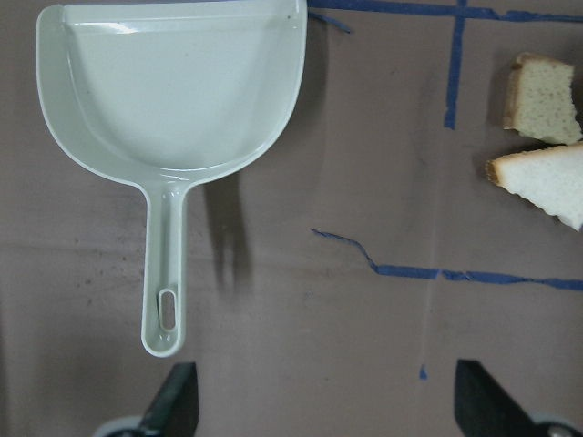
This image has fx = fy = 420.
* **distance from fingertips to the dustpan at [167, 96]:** 31.2 cm.
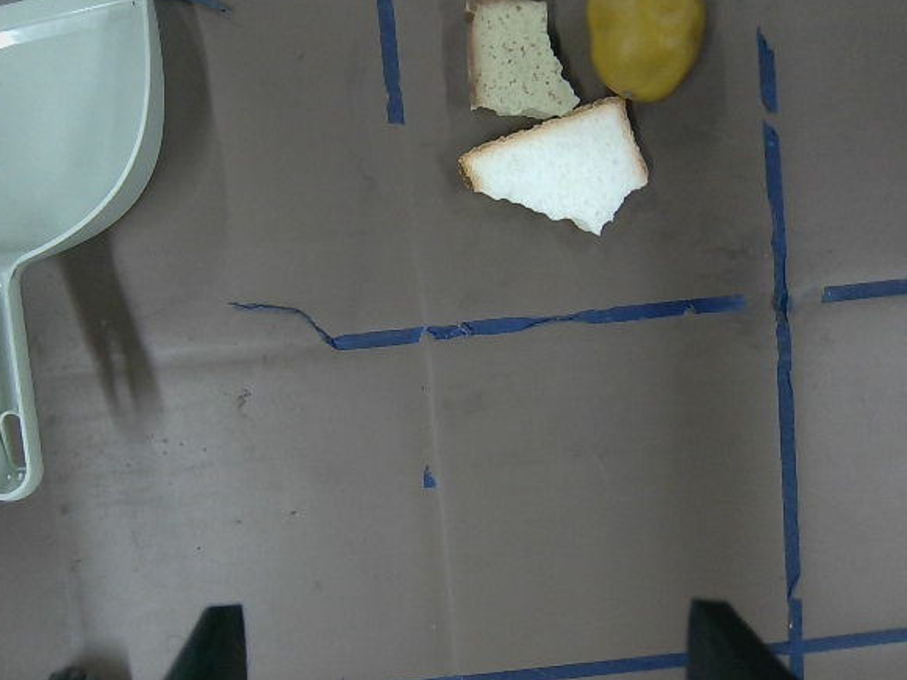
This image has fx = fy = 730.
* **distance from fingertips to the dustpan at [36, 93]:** 44.1 cm.
